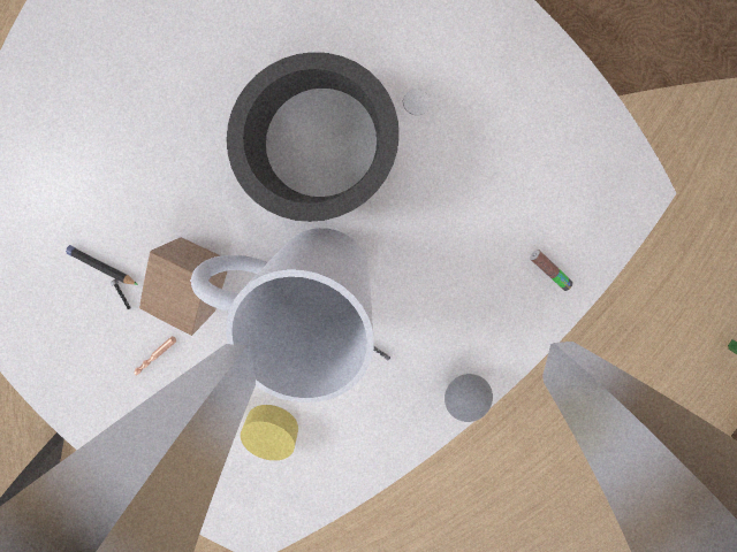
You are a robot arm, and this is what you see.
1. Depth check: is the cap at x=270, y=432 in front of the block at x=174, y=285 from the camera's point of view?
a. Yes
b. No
b.
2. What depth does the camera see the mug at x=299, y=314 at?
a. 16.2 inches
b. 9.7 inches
b.
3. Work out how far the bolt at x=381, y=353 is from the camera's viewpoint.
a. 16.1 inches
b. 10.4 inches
b.
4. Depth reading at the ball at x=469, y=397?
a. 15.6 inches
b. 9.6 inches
b.
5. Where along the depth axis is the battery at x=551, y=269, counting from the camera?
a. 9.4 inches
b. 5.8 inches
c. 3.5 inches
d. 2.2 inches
a.
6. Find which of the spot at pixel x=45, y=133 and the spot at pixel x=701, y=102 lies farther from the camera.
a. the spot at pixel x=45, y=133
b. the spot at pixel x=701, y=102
b.
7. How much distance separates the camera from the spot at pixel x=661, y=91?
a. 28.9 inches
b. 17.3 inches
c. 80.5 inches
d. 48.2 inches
a.
